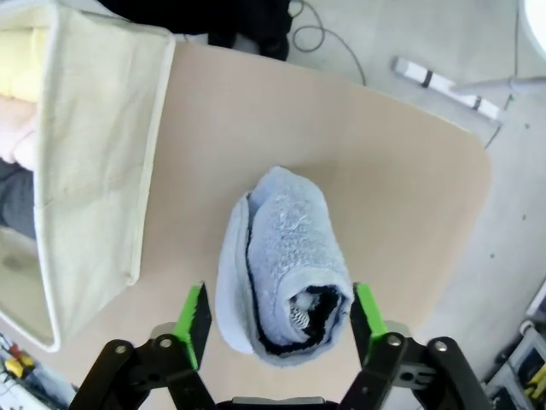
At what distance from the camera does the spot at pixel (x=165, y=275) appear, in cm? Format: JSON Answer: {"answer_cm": 32.3}
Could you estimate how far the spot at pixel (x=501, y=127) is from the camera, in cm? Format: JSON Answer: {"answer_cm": 101.4}
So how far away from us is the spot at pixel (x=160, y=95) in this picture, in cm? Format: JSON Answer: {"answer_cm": 25.3}
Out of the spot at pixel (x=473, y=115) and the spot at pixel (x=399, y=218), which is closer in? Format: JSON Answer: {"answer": "spot at pixel (x=399, y=218)"}
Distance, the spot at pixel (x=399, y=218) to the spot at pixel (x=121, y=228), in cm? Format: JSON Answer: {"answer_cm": 25.9}
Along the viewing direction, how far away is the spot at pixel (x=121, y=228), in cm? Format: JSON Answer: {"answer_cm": 26.3}
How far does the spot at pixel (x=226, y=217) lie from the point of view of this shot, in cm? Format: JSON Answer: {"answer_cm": 29.3}
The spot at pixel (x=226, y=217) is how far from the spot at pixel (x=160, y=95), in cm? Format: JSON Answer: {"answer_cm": 13.0}
